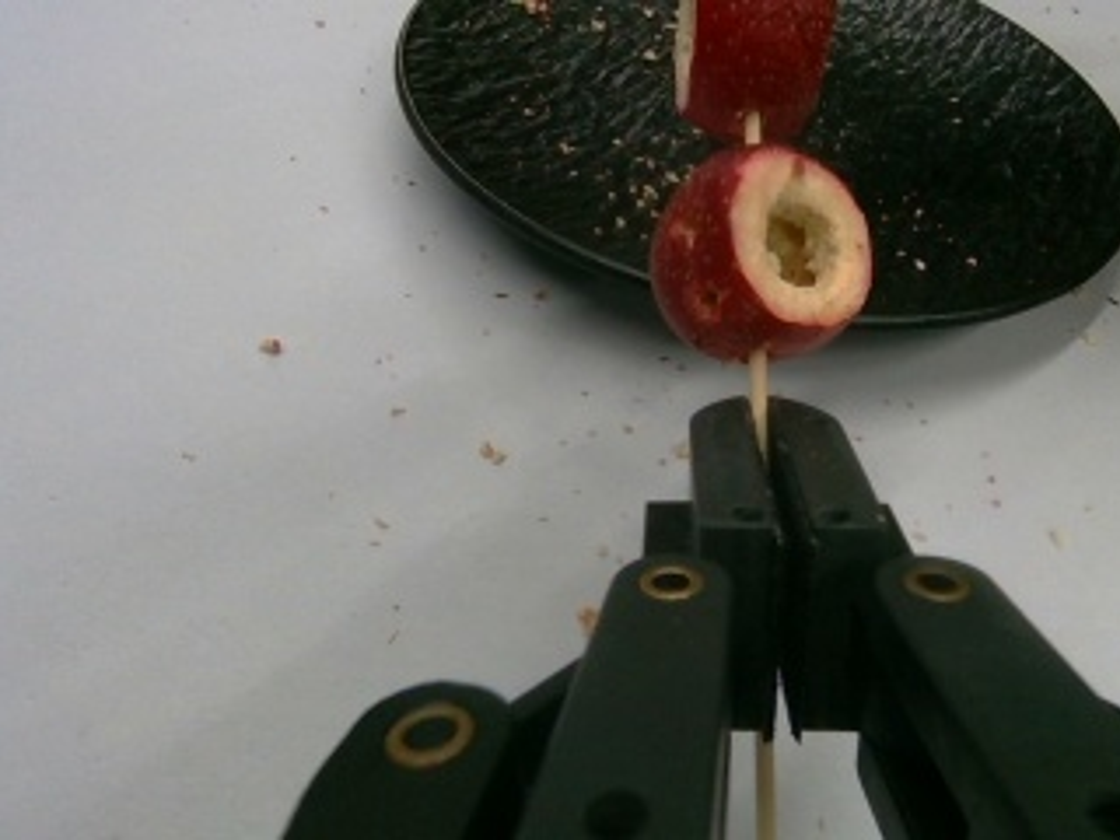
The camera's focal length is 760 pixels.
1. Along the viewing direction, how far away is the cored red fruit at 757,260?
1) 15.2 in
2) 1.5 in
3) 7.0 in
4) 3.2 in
4
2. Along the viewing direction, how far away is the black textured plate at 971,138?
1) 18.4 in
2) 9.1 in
2
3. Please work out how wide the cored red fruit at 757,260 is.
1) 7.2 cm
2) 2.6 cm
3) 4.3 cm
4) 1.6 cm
2
